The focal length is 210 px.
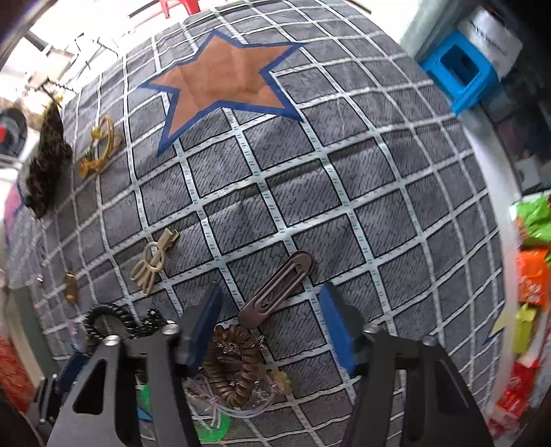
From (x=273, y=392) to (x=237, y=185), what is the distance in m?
0.136

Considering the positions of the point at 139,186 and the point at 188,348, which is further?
the point at 139,186

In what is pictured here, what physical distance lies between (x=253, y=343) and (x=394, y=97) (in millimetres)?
213

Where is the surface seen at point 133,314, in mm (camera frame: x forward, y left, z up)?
(131, 106, -62)

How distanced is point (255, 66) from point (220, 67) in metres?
0.031

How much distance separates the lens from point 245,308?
0.400ft

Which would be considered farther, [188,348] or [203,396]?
[203,396]

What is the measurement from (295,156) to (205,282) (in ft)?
0.326

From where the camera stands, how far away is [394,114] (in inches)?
4.96

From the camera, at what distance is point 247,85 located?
0.134m

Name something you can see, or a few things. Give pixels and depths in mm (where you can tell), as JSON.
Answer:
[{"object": "coiled brown hair tie", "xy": [234, 364]}, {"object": "brown slotted barrette", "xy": [277, 287], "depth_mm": 124}]

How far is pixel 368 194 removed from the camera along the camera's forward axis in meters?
0.125

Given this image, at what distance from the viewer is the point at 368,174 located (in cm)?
12.5

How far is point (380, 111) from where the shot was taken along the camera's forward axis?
126 millimetres

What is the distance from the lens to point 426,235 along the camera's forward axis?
120 millimetres

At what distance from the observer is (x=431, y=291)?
4.65 inches

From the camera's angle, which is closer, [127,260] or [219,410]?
[219,410]

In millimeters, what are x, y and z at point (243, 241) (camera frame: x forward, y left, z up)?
(128, 16, -4)
